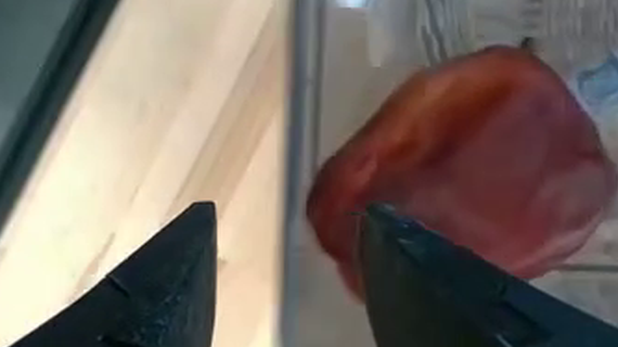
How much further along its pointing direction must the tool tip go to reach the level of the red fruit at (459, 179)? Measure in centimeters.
Looks like 4 centimeters.

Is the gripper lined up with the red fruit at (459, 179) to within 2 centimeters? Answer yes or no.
No.

